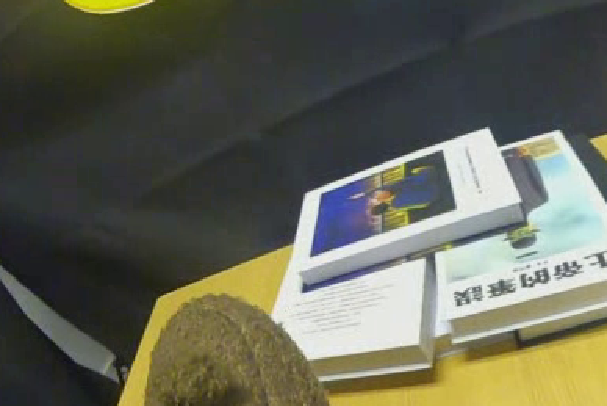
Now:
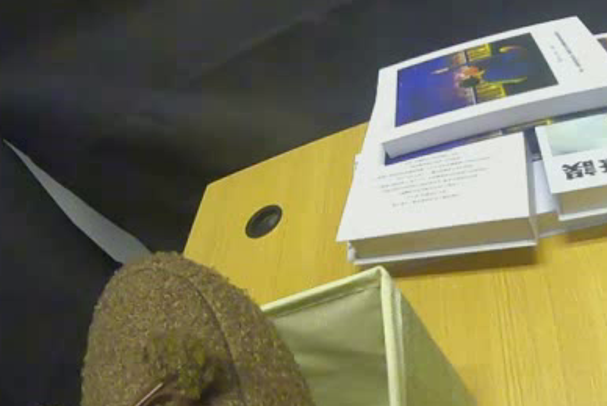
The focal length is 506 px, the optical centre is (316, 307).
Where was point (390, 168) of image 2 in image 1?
[306, 296]
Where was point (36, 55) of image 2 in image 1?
[1, 163]
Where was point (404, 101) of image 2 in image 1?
[322, 228]
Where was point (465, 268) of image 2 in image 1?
[371, 387]
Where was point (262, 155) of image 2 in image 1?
[204, 272]
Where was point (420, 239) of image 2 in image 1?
[329, 364]
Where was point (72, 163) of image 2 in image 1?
[33, 268]
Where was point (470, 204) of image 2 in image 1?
[371, 332]
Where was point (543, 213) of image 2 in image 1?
[439, 337]
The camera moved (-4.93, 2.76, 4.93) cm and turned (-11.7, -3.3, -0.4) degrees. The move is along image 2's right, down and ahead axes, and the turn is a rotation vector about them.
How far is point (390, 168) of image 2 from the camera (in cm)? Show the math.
In image 1: (306, 296)
Lens distortion: too large to triangulate
Depth ≈ 44.5 cm
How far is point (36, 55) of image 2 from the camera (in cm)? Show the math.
In image 1: (1, 163)
Lens distortion: too large to triangulate
Depth ≈ 55.0 cm
